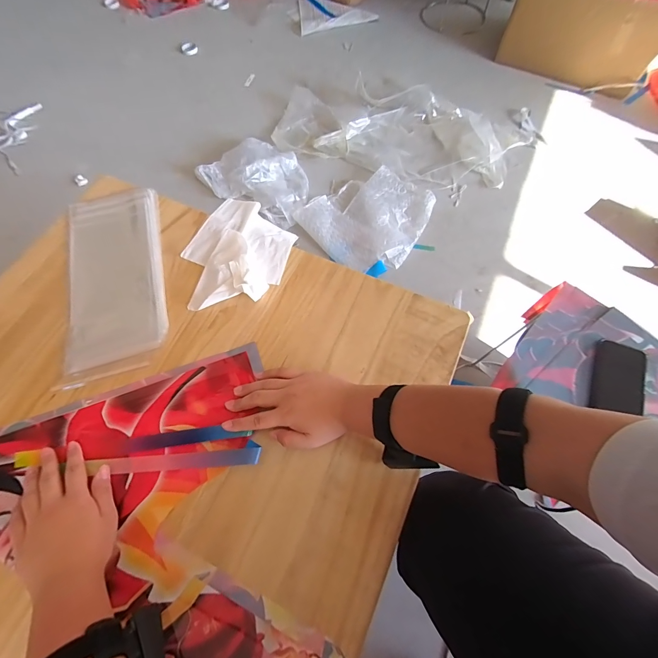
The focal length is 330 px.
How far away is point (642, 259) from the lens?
1.18 m

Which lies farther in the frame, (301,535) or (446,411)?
(301,535)

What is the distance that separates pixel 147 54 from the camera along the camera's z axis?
161.9 centimetres

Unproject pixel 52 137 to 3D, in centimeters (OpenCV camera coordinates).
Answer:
(-118.6, -82.2, 140.4)

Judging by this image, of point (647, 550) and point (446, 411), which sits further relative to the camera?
point (446, 411)

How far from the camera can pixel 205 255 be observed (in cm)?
58.2

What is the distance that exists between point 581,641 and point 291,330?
48.3 cm

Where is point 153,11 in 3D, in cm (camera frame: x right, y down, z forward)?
(-91.0, -164.5, 169.7)

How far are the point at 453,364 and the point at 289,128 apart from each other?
131.3 centimetres

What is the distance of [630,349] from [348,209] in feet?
3.05

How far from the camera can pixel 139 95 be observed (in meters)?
1.55

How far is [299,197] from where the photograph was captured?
49.02 inches

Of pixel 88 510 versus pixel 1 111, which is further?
pixel 1 111

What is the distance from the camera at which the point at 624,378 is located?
0.53 m

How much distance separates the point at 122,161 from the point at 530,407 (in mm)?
1764

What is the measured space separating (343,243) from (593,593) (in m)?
1.05

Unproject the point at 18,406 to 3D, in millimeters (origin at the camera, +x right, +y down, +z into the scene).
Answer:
(-463, 115, 489)

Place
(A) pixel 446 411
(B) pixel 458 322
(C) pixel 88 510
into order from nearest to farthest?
(A) pixel 446 411 → (C) pixel 88 510 → (B) pixel 458 322

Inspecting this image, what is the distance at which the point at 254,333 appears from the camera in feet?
1.71

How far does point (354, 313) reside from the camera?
53.2 centimetres

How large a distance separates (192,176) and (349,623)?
1.43 metres

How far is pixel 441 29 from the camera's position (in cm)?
147.0

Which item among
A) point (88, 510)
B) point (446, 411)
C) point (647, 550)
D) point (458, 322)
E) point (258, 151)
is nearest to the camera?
point (647, 550)
